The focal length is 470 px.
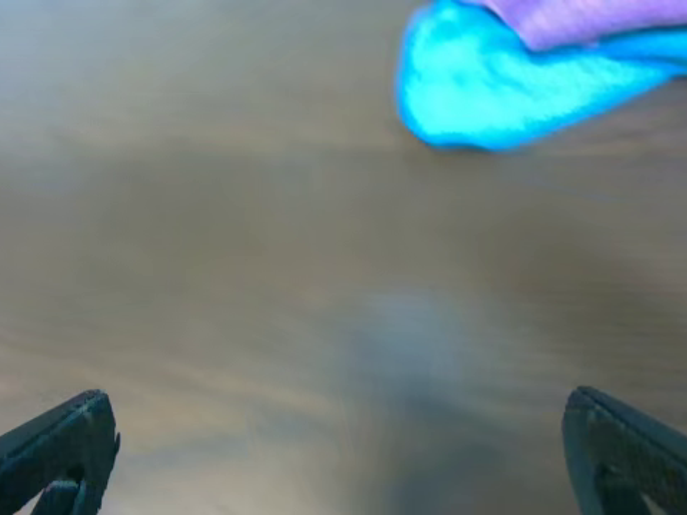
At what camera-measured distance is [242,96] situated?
364 mm

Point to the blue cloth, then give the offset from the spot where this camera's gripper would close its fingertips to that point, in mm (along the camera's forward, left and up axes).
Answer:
(494, 86), offset (219, -104, 150)

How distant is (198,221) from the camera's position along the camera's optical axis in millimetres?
292

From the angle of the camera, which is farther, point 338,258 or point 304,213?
point 304,213

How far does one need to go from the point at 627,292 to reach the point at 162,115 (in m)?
0.338

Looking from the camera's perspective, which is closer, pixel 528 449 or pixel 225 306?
pixel 528 449

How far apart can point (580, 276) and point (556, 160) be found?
85mm

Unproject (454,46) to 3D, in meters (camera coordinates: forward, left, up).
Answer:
(0.346, -0.083, 0.157)

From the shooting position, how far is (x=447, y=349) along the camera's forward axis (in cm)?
22.4

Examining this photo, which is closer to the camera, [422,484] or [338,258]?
[422,484]

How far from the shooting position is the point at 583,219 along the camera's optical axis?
0.847 ft

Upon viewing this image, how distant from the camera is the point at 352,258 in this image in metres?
0.262

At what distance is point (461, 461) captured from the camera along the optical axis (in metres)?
0.195

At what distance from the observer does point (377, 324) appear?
0.236 m

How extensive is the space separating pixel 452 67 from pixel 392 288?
181 mm

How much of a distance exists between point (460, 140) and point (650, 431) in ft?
0.793

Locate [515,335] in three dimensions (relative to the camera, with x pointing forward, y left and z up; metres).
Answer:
(0.224, -0.082, -0.037)

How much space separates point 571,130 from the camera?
0.982 feet
